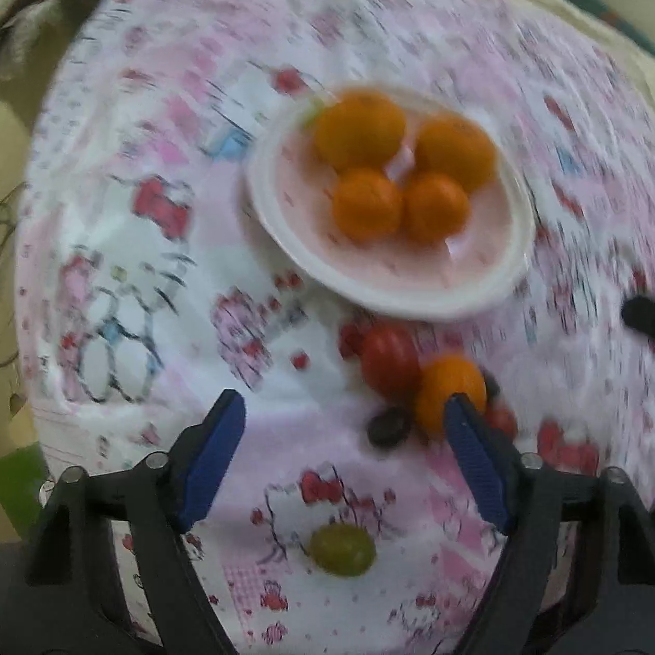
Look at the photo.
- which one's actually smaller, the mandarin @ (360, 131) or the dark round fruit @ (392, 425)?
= dark round fruit
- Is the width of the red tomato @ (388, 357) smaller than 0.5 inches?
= no
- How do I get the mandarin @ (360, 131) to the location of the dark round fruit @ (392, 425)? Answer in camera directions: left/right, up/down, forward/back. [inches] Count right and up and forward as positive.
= (0.6, -6.5, -0.6)
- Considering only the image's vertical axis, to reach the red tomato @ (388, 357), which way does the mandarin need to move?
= down
